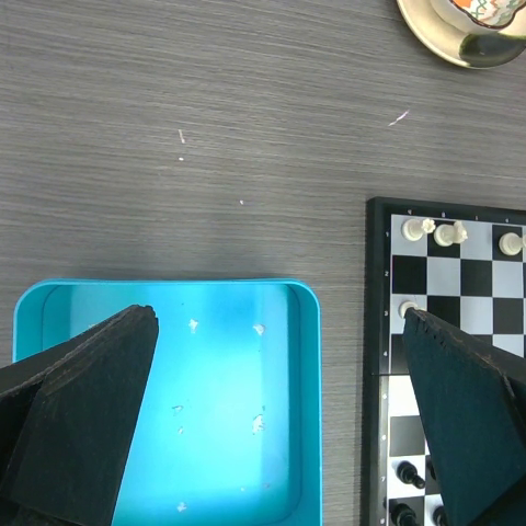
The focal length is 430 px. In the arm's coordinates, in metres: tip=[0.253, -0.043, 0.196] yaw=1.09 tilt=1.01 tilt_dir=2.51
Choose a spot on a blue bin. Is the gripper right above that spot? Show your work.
Blue bin: at (225, 454)
Where the gripper would land: (224, 315)
Offset right in the picture ≈ 0.002 m
Offset up in the picture ≈ -0.103 m
Picture right, in the arm's axes = (cos(yaw), sin(yaw)) = (cos(1.09), sin(1.09)) = (0.462, 0.887)
Picture up, in the arm's axes = (-sin(yaw), cos(yaw)) = (-0.887, 0.462)
Move = offset right · picture right + offset up · picture up = 0.002 · (0.462, 0.887) + (-0.103) · (-0.887, 0.462) = (0.092, -0.046) m
Goal = tip + move = (0.253, -0.043) + (0.092, -0.046) = (0.345, -0.089) m
Distance to move = √(0.092² + (-0.046)²) = 0.103 m
Lined up (within 0.02 m)? 0.103 ≥ 0.02, so no
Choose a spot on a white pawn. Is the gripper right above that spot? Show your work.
White pawn: at (414, 229)
Where the gripper would land: (224, 315)
Offset right in the picture ≈ 0.150 m
Offset up in the picture ≈ 0.068 m
Picture right, in the arm's axes = (cos(yaw), sin(yaw)) = (cos(1.09), sin(1.09)) = (0.462, 0.887)
Picture up, in the arm's axes = (-sin(yaw), cos(yaw)) = (-0.887, 0.462)
Move = offset right · picture right + offset up · picture up = 0.150 · (0.462, 0.887) + 0.068 · (-0.887, 0.462) = (0.009, 0.164) m
Goal = tip + move = (0.253, -0.043) + (0.009, 0.164) = (0.262, 0.121) m
Distance to move = √(0.009² + 0.164²) = 0.164 m
Lined up (within 0.02 m)? 0.164 ≥ 0.02, so no
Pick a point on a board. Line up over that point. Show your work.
Board: at (507, 300)
Where the gripper would land: (224, 315)
Offset right in the picture ≈ 0.240 m
Offset up in the picture ≈ 0.011 m
Picture right, in the arm's axes = (cos(yaw), sin(yaw)) = (cos(1.09), sin(1.09)) = (0.462, 0.887)
Picture up, in the arm's axes = (-sin(yaw), cos(yaw)) = (-0.887, 0.462)
Move = offset right · picture right + offset up · picture up = 0.240 · (0.462, 0.887) + 0.011 · (-0.887, 0.462) = (0.101, 0.218) m
Goal = tip + move = (0.253, -0.043) + (0.101, 0.218) = (0.354, 0.175) m
Distance to move = √(0.101² + 0.218²) = 0.240 m
Lined up already (within 0.02 m)? 0.240 ≥ 0.02, so no
